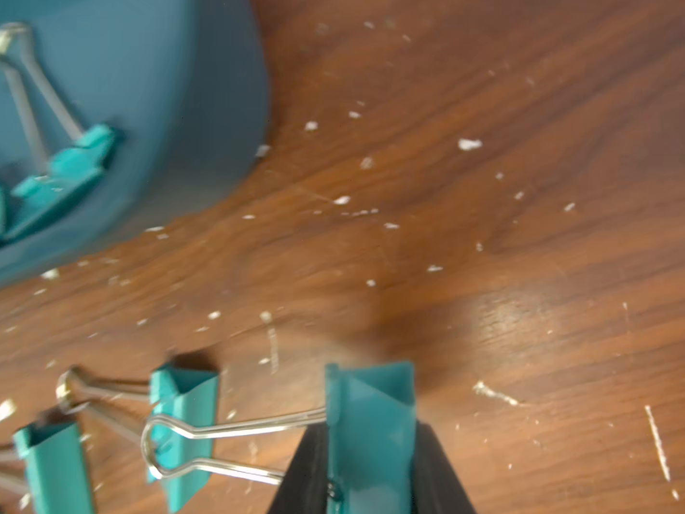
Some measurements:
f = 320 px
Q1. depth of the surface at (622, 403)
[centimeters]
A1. About 11.9 cm.

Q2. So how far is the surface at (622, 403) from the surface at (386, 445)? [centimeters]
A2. About 10.2 cm.

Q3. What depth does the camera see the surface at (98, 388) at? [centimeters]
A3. About 16.2 cm.

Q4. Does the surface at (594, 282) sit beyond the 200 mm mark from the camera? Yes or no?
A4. No.

